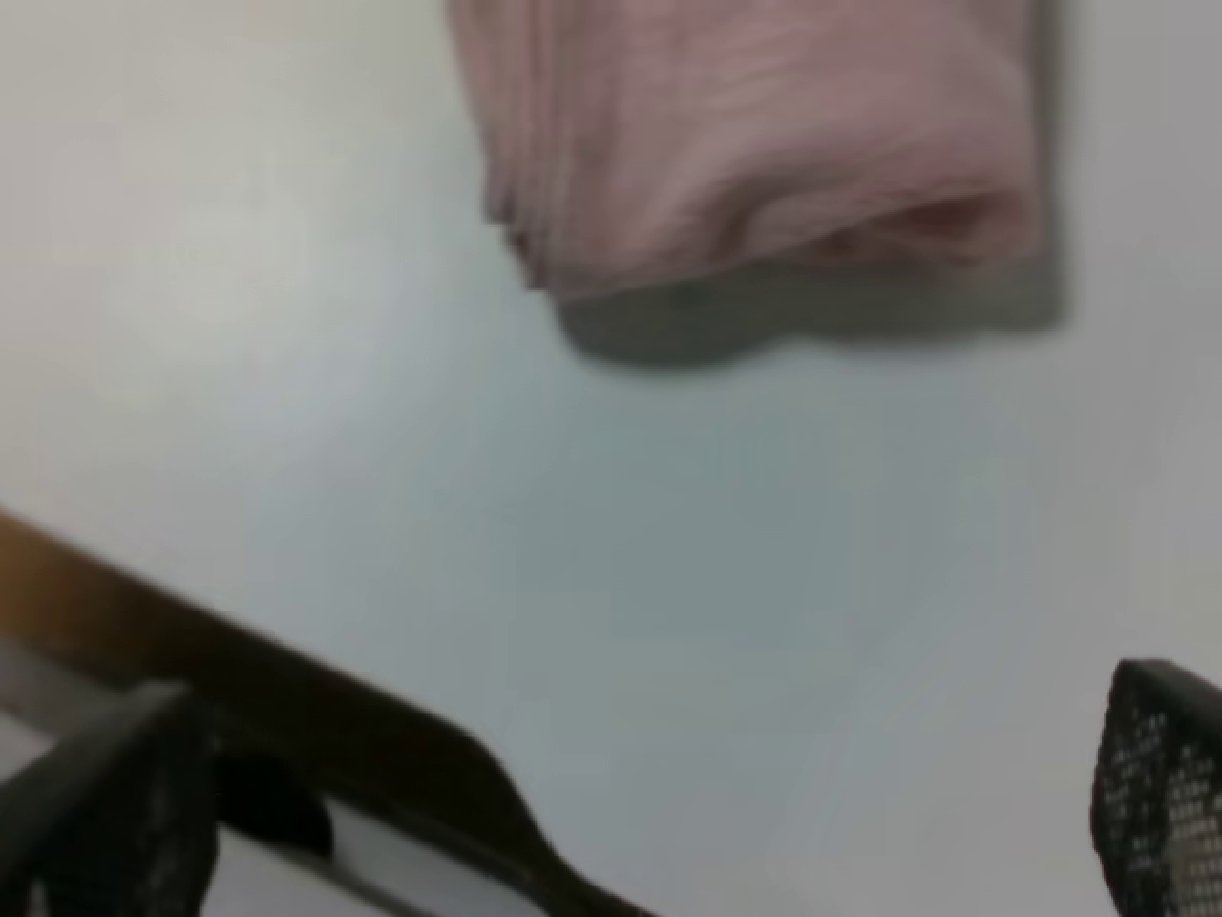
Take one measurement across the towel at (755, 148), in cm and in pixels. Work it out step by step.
Physical size ≈ 16.5 cm
Edge pixels: (484, 148), (1033, 148)
Size in pixels = 1033 - 484 = 549 px
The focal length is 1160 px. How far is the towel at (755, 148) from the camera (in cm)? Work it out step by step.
Depth = focal length * physical size / size in pixels = 1160 * 16.5 / 549 = 34.9 cm
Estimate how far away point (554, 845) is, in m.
0.354
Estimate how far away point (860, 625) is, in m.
0.360
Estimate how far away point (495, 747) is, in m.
0.360
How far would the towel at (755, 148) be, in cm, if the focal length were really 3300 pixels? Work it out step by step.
Depth = focal length * physical size / size in pixels = 3300 * 16.5 / 549 = 99.2 cm
